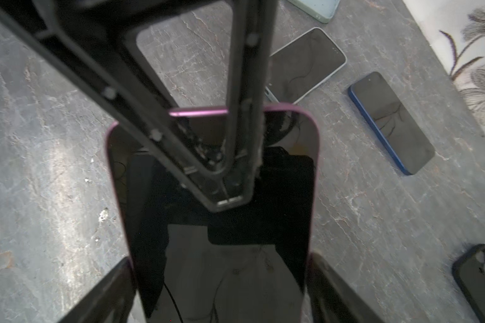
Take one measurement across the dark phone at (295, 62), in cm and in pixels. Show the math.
Actual span ≈ 7.3 cm
Opposite edges: (283, 46), (315, 87)
Span in the image = √((315 − 283)² + (87 − 46)²) = 52 px
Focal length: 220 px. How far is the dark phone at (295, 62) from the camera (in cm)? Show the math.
Distance = focal length × actual span / span in the image = 220 × 7.3 / 52 = 30.9 cm
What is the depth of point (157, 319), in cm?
10.2
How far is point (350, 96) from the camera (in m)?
0.33
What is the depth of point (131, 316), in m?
0.20
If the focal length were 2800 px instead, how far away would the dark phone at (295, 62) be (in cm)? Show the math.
Distance = focal length × actual span / span in the image = 2800 × 7.3 / 52 = 393.1 cm
